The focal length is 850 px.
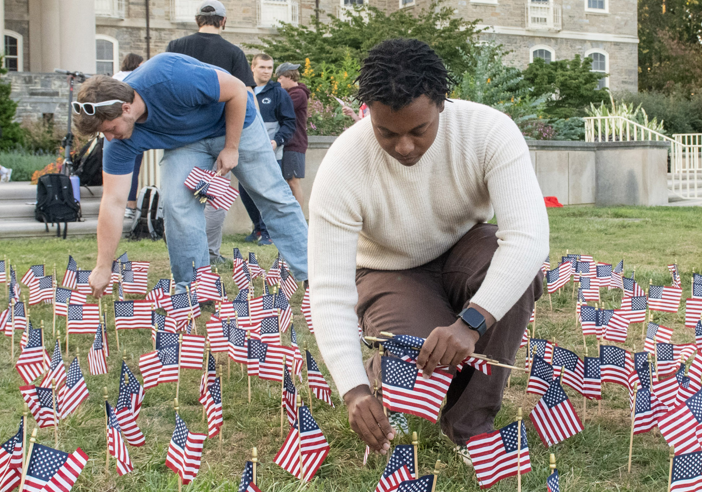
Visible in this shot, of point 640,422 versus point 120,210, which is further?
point 120,210

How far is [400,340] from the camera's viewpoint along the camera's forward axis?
2475mm

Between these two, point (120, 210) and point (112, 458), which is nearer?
point (112, 458)

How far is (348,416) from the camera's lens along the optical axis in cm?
251

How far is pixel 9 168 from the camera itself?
14319 millimetres

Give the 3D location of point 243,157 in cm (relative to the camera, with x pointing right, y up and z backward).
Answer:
(-63, 52, -497)

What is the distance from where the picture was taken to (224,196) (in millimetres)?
4904

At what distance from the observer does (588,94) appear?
21109mm

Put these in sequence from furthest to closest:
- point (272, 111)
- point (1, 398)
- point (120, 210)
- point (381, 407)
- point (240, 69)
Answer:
point (272, 111) > point (240, 69) > point (120, 210) > point (1, 398) > point (381, 407)

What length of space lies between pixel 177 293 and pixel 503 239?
2.32 metres

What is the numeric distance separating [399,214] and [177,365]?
126 cm

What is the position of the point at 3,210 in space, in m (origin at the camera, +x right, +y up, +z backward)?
(-4.34, 0.45, -10.50)

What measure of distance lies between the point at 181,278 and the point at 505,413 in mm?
2513

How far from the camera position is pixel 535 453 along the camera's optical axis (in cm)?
288

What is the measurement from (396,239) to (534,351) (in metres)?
0.82

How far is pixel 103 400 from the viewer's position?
350cm

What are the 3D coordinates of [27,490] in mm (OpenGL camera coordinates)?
(-869, -656, -2246)

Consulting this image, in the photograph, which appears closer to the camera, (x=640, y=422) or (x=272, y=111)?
(x=640, y=422)

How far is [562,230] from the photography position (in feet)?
30.5

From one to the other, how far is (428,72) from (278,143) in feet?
18.6

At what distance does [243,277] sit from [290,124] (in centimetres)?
310

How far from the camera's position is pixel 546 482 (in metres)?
2.39

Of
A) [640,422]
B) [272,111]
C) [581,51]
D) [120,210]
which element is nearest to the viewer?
[640,422]
